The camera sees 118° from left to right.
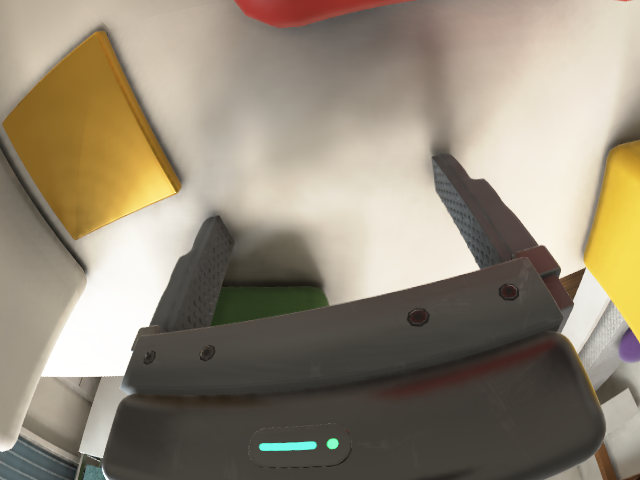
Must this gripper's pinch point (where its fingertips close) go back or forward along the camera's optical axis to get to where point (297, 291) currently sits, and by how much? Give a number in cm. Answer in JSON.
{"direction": "forward", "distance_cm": 2.7}

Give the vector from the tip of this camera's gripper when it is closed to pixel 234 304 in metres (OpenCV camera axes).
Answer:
(-0.051, 0.056, 0.017)

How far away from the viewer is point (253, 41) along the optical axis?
108mm

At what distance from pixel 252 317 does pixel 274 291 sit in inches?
0.89

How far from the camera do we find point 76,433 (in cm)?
148.5

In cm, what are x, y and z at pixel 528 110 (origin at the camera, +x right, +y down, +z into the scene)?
(10.8, -6.7, 12.7)

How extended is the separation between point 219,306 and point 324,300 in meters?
0.061

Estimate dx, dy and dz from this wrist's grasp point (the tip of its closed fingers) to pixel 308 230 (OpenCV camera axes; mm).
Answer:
(-9, 14, 14)

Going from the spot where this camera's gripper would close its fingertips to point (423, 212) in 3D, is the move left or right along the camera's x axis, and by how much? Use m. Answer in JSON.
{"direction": "right", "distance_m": 0.054}

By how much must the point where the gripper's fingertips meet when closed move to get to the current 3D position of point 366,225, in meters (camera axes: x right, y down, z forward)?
(0.022, 0.011, 0.014)

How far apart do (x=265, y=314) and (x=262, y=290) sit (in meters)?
0.019

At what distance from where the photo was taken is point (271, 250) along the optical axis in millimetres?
175

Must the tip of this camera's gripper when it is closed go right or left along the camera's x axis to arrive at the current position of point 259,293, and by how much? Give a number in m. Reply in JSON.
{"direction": "left", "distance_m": 0.038}

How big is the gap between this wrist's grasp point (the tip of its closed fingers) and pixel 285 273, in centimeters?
5.6

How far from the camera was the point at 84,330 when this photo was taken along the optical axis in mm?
223

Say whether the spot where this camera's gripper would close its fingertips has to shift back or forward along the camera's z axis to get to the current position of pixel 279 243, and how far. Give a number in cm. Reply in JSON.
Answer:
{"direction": "forward", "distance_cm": 1.9}

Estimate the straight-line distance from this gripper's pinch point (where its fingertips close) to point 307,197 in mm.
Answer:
9

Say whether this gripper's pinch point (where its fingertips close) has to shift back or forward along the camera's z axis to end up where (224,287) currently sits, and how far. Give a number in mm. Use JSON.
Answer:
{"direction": "forward", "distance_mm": 29}

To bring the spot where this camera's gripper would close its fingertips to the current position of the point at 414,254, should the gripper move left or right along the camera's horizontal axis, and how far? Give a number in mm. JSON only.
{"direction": "right", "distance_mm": 54}

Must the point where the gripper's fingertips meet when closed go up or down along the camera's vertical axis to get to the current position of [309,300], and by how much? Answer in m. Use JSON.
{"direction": "down", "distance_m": 0.054}
